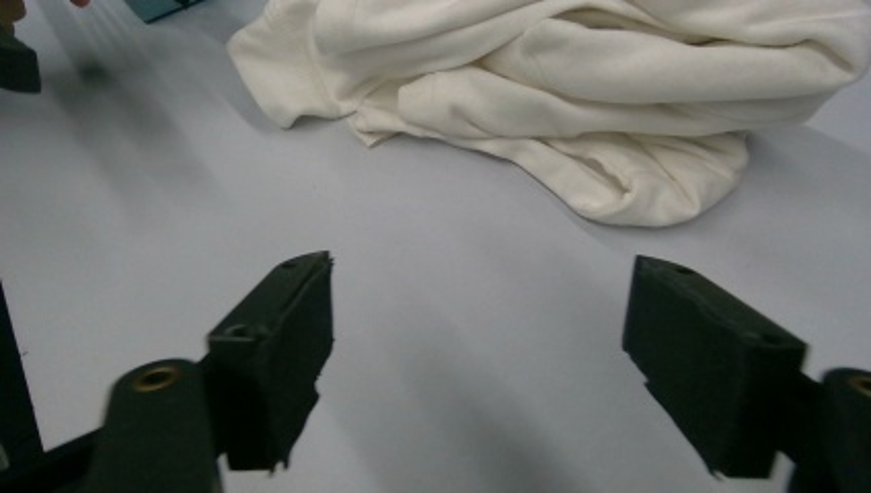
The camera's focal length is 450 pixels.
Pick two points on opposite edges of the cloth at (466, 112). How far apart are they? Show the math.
True span ~ 23.6 cm
Edge pixels: (263, 112), (814, 112)
Span in pixels = 814 - 263 = 551 px
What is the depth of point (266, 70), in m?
0.229
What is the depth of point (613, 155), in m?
0.181
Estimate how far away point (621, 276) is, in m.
0.166
